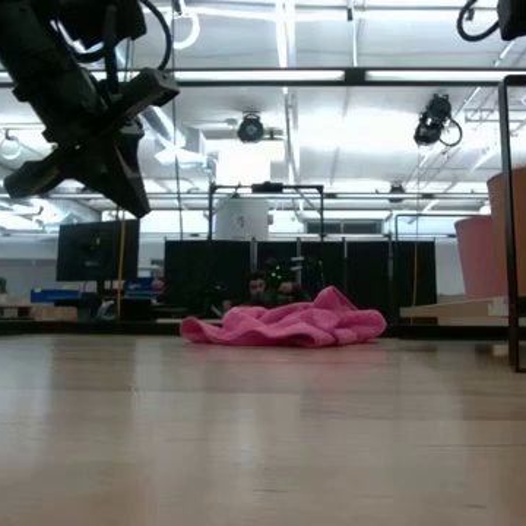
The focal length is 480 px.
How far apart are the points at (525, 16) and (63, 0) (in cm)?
39.6
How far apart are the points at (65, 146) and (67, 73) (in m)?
0.062
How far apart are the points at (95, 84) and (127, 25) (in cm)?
6.2
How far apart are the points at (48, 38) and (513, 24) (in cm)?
40.4
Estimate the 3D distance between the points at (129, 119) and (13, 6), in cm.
12.4
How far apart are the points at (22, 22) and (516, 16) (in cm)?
41.9
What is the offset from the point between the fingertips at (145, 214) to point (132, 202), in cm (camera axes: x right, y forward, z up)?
-1.1, -0.4, 1.1
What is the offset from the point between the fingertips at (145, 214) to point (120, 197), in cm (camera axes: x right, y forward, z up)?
-1.8, -1.6, 1.3
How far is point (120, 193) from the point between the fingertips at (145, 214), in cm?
2.9
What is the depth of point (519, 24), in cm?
42.0
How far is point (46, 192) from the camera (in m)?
0.484
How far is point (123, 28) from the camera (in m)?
0.448
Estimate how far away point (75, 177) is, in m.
0.426
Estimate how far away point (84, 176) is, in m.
0.426
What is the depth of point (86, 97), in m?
0.418
